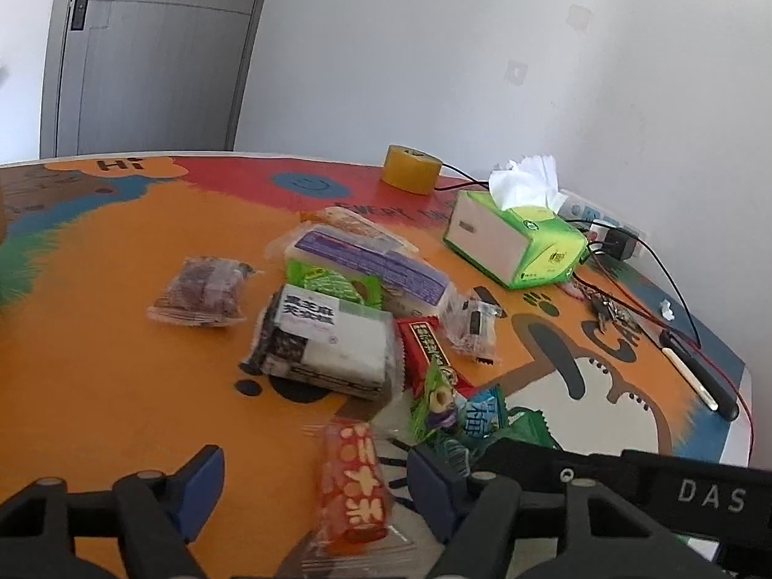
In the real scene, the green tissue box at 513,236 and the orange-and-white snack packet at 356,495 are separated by 31.0 cm, point to point.
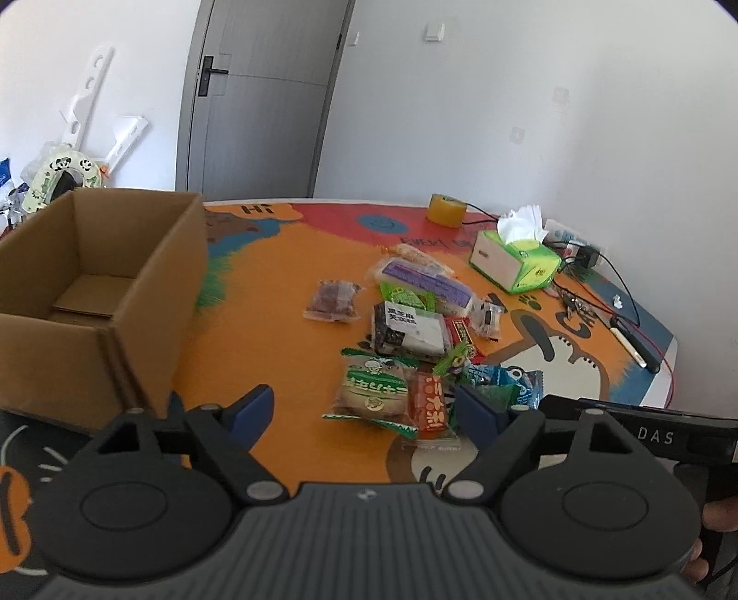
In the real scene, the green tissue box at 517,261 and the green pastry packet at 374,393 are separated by 32.2 cm, point to point.
